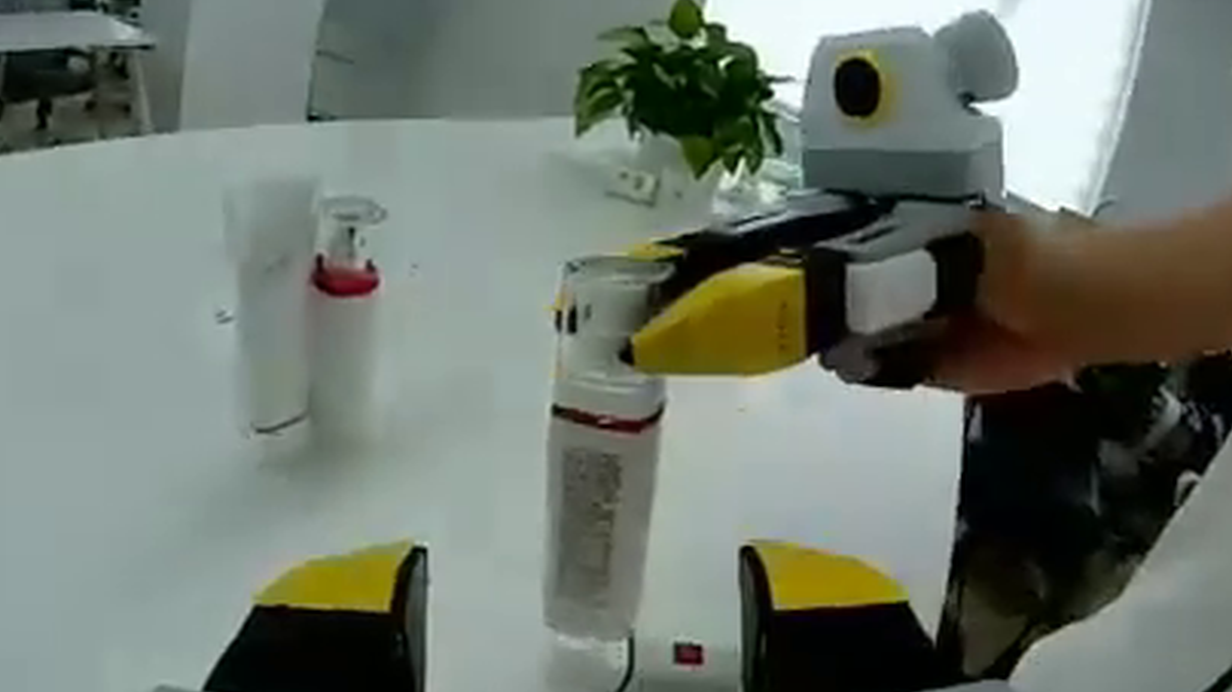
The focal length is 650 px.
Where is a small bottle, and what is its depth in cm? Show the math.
Position in the image: (608, 410)
Edge pixels: (547, 443), (656, 453)
Size in pixels = sqrt((656 - 547)**2 + (453 - 443)**2) = 109 px
Real size ~ 3.0 cm
Depth = focal length * real size / size in pixels = 650 * 3.0 / 109 = 17.9 cm
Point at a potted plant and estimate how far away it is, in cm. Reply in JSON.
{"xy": [681, 83], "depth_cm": 105.4}
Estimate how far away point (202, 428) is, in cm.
36.9
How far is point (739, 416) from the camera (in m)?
0.55
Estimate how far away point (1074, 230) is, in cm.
19.9
